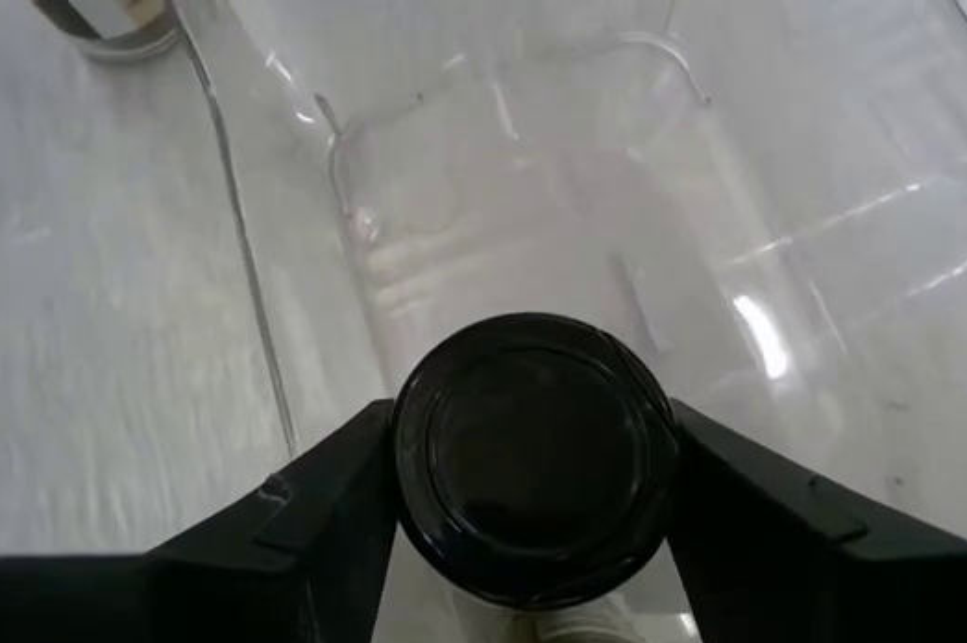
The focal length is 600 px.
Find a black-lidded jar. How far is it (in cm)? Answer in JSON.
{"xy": [533, 455], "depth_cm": 9.0}
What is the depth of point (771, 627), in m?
0.069
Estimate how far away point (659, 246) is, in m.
0.213
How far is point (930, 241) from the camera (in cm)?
21.0
